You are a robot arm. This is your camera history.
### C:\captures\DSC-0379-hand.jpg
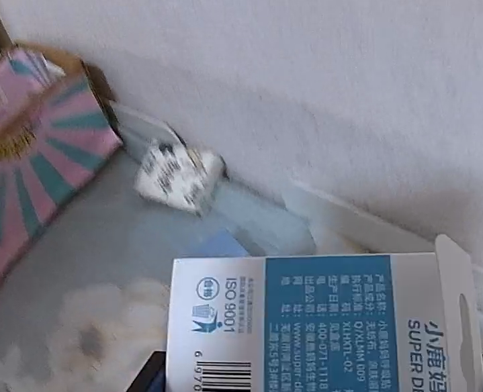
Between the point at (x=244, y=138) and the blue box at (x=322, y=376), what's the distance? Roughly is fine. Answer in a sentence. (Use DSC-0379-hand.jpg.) It's about 22 cm.
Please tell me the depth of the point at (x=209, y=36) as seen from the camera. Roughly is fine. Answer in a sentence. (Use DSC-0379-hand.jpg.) It's about 22 cm away.
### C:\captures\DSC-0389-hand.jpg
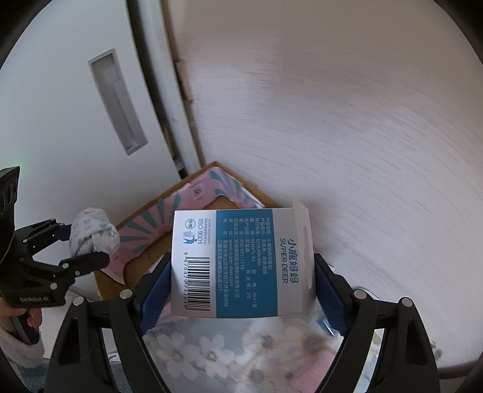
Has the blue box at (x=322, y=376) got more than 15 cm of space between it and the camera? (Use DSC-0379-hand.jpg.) No
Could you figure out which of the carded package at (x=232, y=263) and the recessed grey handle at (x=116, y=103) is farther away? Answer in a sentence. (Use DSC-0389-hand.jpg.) The more distant is the recessed grey handle.
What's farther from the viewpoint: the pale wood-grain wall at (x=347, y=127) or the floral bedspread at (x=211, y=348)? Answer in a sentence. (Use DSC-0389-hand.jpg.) The floral bedspread lies farther out.
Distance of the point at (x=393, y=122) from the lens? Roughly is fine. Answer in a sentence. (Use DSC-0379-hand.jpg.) Its depth is about 18 cm.
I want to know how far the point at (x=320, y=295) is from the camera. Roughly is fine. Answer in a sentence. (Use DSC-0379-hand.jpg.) It's about 8 cm away.
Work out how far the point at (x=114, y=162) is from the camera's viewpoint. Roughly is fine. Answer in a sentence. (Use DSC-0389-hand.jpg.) I'd say 31 cm.
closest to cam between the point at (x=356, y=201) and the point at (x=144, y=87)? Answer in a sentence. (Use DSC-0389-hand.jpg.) The point at (x=356, y=201) is the nearer one.
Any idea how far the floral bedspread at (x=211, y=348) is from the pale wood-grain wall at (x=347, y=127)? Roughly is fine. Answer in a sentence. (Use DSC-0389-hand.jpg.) It's about 34 cm.
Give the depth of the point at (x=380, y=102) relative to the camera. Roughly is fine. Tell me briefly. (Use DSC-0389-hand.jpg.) About 10 cm from the camera.
